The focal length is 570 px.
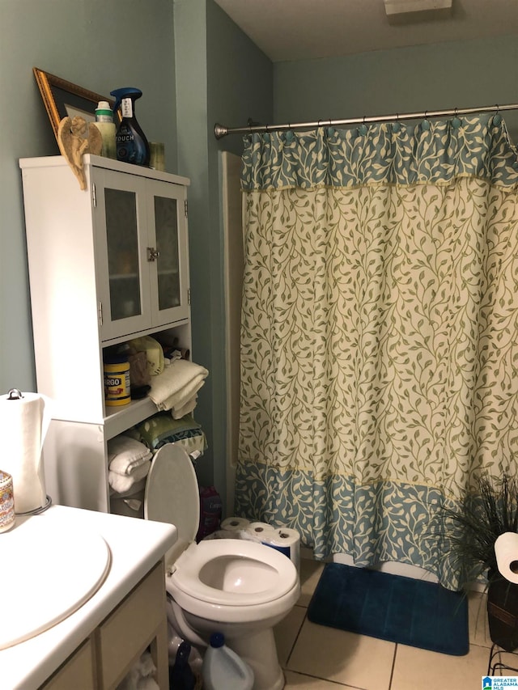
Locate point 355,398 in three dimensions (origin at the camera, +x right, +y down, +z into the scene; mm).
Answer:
(400, 221, 2354)

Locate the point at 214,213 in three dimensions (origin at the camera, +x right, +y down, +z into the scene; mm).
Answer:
(-186, -544, 2361)

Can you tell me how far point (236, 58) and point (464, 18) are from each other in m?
0.99

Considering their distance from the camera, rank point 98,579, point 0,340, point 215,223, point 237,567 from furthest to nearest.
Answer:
1. point 215,223
2. point 237,567
3. point 0,340
4. point 98,579

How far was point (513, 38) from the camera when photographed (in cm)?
262

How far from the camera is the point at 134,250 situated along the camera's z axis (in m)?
1.67

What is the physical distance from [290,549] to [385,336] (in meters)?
0.93

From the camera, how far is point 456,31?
2.57 m

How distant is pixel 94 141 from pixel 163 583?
43.8 inches

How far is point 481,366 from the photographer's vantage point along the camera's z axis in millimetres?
2240

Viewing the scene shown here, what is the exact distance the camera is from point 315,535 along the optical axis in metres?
2.50

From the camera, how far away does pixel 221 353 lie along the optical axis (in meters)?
2.52

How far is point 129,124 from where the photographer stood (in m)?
1.69

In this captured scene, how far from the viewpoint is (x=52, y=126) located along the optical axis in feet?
5.03

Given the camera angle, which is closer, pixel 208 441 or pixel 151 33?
pixel 151 33

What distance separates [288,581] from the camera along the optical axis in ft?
5.84

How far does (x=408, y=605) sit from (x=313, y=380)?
0.97 m

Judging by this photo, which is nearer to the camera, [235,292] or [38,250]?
[38,250]

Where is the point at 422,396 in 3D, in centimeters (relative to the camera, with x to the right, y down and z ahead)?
(66, 21, 229)

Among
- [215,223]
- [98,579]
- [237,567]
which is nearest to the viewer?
[98,579]

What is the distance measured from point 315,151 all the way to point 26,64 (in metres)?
1.15

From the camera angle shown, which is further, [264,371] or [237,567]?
[264,371]

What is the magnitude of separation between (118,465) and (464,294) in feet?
4.60
